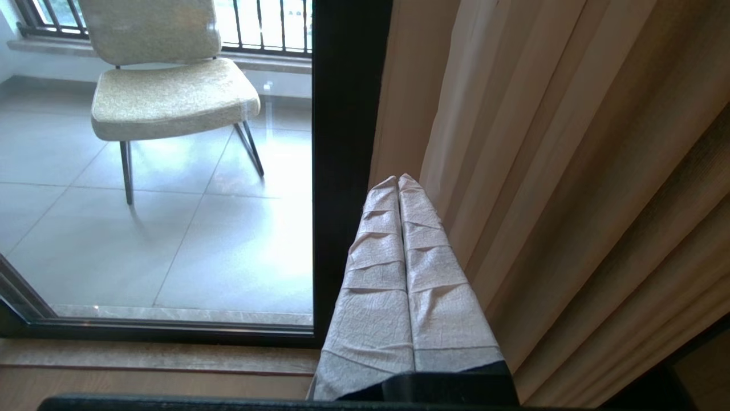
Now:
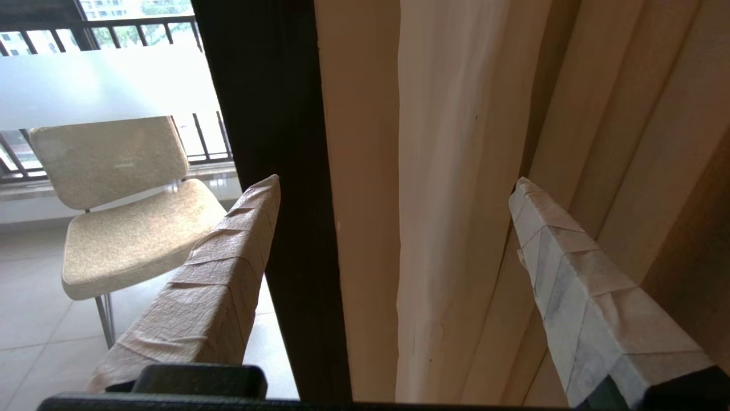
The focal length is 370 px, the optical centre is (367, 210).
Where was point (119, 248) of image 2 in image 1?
[147, 102]
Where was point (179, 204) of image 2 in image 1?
[209, 76]
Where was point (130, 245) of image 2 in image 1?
[158, 101]
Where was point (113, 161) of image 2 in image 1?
[149, 20]
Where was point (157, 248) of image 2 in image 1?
[184, 107]
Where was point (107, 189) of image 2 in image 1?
[140, 48]
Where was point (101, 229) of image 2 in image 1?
[131, 84]
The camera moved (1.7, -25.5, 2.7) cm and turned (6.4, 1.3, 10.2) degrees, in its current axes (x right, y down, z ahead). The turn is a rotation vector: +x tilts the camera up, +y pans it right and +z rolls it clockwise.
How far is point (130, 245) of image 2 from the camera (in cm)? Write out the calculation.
Same point in image 1: (158, 101)
Lens distortion: small
Corrected for the turn = (158, 101) rotated by (-6.4, -1.3, -10.2) degrees = (139, 182)
Shift in y = 182 - 245 = -63 px
Pixels from centre = 182 - 210 = -28 px
Depth = (focal length * move down - pixels from centre * move ahead) / shift = (370 * (-25.5) - (-28) * 2.7) / (-63) = (-9435 - (-75.6)) / (-63) = -9359.4 / (-63) = 148.6 cm
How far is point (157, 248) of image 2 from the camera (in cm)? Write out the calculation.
Same point in image 1: (184, 107)
Lens distortion: small
Corrected for the turn = (184, 107) rotated by (-6.4, -1.3, -10.2) degrees = (166, 183)
Shift in y = 183 - 248 = -65 px
Pixels from centre = 183 - 210 = -27 px
Depth = (focal length * move down - pixels from centre * move ahead) / shift = (370 * (-25.5) - (-27) * 2.7) / (-65) = (-9435 - (-72.9)) / (-65) = -9362.1 / (-65) = 144.0 cm
